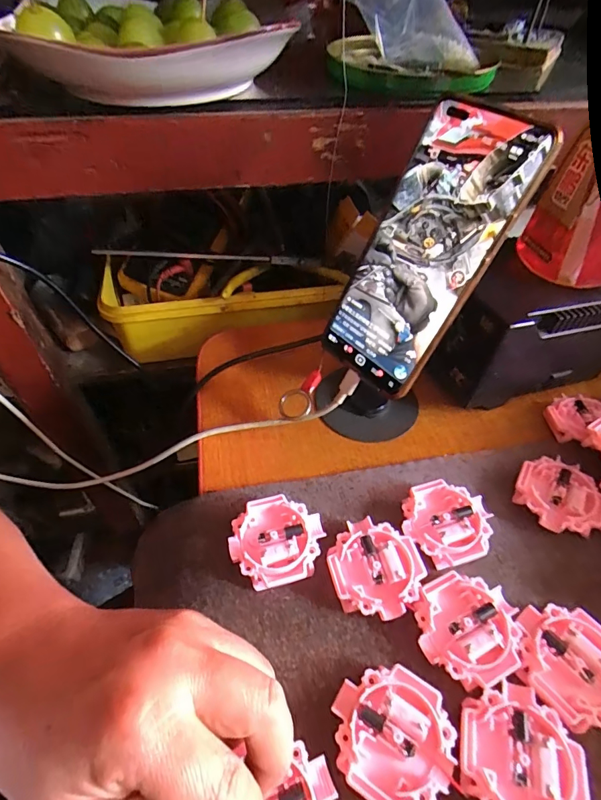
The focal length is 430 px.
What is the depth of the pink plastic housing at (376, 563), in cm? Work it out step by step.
Opposite edges: (383, 522), (383, 621)
Actual span parallel to the image plane ≈ 5.8 cm
Apparent span = 621 - 522 = 99 px
Distance = focal length × actual span / apparent span = 430 × 5.8 / 99 = 25.2 cm
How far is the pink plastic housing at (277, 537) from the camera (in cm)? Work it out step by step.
Opposite edges: (228, 537), (324, 537)
Actual span parallel to the image plane ≈ 5.8 cm
Apparent span = 324 - 228 = 96 px
Distance = focal length × actual span / apparent span = 430 × 5.8 / 96 = 26.0 cm
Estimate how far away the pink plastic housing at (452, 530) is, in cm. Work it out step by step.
Opposite edges: (401, 529), (492, 529)
Actual span parallel to the image plane ≈ 5.7 cm
Apparent span = 492 - 401 = 91 px
Distance = focal length × actual span / apparent span = 430 × 5.7 / 91 = 26.9 cm
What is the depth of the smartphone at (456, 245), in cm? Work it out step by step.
Opposite edges: (511, 113), (355, 373)
Actual span parallel to the image plane ≈ 18.5 cm
Apparent span = √((511 - 355)² + (373 - 113)²) = 303 px
Distance = focal length × actual span / apparent span = 430 × 18.5 / 303 = 26.3 cm
